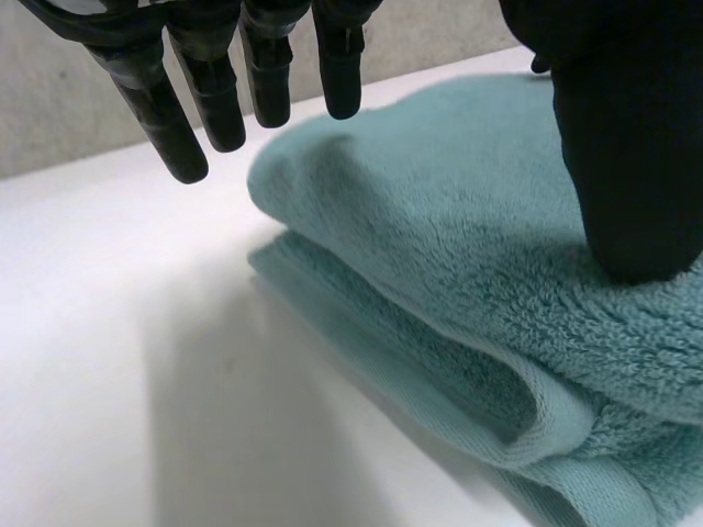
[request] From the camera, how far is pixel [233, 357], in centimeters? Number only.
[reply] 24.9
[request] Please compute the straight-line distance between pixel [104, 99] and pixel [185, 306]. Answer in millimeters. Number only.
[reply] 415
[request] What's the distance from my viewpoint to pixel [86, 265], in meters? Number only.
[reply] 0.341
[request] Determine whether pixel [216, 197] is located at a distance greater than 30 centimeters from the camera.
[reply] yes
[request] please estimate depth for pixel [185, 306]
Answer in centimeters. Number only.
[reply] 28.8
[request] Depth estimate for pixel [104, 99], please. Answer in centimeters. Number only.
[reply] 55.2
